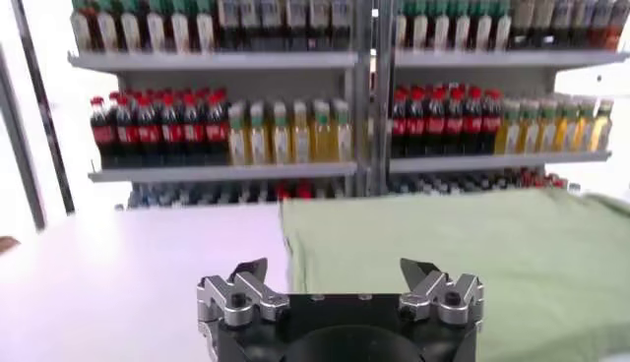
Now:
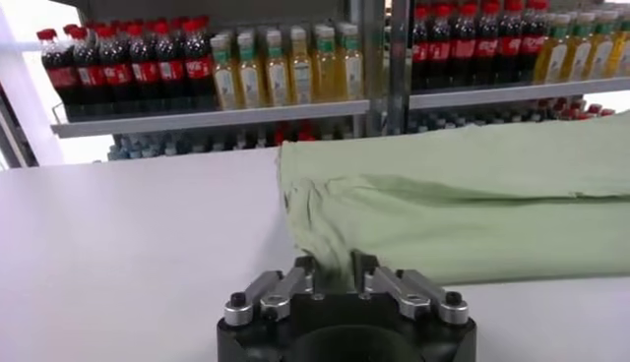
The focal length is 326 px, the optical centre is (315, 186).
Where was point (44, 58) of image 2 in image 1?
[92, 119]
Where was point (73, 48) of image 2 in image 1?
[116, 112]
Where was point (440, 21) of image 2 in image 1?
[415, 102]
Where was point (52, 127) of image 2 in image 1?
[89, 175]
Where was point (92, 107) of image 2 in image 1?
[124, 160]
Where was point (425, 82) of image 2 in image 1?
[404, 150]
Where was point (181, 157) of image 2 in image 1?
[210, 207]
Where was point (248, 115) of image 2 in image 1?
[254, 172]
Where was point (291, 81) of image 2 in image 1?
[292, 145]
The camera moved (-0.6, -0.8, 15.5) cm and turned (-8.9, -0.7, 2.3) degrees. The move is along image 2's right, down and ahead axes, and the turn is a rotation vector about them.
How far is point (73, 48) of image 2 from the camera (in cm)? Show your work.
Match in image 1: (116, 112)
Lens distortion: small
Corrected for the turn = (116, 112) rotated by (8.9, 0.7, -2.3) degrees = (108, 66)
Disparity in x = 108 − 73 = 35 px
Pixels from centre = 108 − 315 = -207 px
Depth = (focal length × move right − pixels from centre × move ahead) / disparity = (326 × (-0.6) − (-207) × 15.5) / 35 = (-195.6 − (-3208.5)) / 35 = 3012.9 / 35 = 86.1 cm
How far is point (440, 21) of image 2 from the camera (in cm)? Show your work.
Match in image 1: (415, 102)
Lens distortion: small
Corrected for the turn = (415, 102) rotated by (8.9, 0.7, -2.3) degrees = (420, 40)
Disparity in x = 420 − 440 = -20 px
Pixels from centre = 420 − 315 = 105 px
Depth = (focal length × move right − pixels from centre × move ahead) / disparity = (326 × (-0.6) − 105 × 15.5) / (-20) = (-195.6 − 1627.5) / (-20) = -1823.1 / (-20) = 91.2 cm
